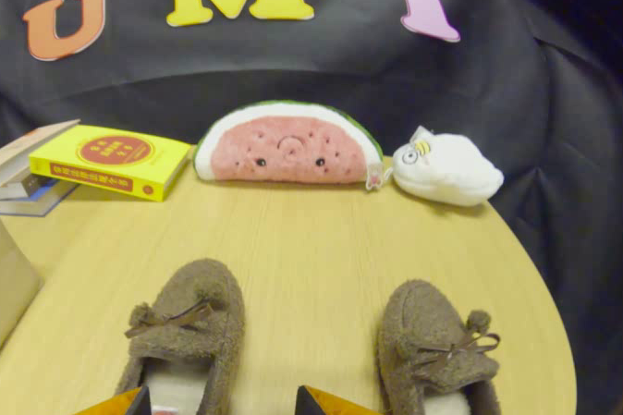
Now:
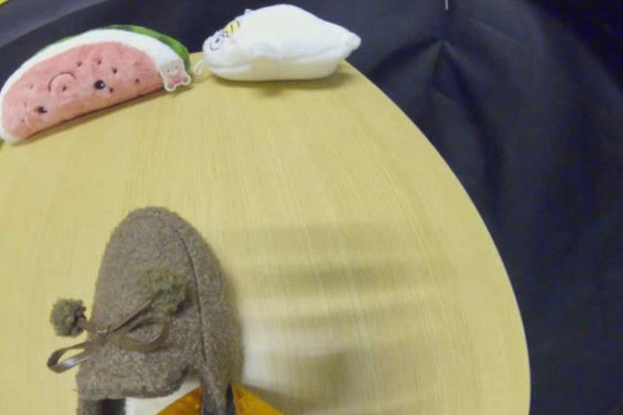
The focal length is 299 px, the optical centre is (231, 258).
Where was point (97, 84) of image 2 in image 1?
[319, 161]
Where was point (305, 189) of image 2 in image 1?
[478, 290]
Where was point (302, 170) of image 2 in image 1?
[474, 277]
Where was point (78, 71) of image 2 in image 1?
[308, 141]
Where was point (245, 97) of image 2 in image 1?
[420, 212]
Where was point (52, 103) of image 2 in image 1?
[274, 161]
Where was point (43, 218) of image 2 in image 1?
[284, 266]
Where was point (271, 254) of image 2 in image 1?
hidden
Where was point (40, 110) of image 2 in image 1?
[259, 162]
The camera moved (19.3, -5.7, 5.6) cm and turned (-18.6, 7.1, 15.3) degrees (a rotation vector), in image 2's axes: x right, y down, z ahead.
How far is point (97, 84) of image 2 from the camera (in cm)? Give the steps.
Same point in image 1: (319, 161)
Lens distortion: too large to triangulate
Depth: about 28.6 cm
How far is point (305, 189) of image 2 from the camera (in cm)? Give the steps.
Same point in image 1: (478, 290)
Lens distortion: too large to triangulate
Depth: about 22.8 cm
